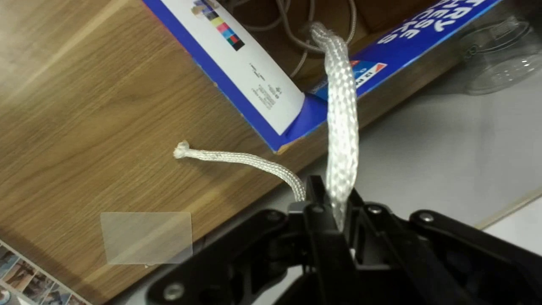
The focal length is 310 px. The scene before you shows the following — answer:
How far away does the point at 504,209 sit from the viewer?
0.792 feet

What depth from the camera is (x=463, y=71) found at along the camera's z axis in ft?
1.383

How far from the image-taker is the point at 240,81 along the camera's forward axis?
0.671 feet

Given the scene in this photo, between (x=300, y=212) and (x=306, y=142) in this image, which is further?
(x=306, y=142)

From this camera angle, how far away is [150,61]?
40.8cm

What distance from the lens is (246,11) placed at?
396 mm

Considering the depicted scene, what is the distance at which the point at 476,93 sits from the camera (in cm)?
40.2

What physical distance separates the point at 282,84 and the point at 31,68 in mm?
365

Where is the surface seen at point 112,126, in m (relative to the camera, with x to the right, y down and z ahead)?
(-0.221, -0.038, 0.429)

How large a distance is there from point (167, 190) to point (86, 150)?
0.124 meters

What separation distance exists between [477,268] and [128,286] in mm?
541

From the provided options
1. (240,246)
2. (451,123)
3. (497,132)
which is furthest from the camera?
(451,123)

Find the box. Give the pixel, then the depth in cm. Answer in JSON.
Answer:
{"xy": [262, 89], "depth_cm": 21.5}

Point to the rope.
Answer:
(342, 118)

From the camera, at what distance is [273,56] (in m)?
0.411

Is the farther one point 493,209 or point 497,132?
point 497,132

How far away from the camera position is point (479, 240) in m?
0.105

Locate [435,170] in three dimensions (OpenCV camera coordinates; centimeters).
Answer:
(17.3, 1.7, 32.9)

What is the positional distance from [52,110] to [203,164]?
0.212m
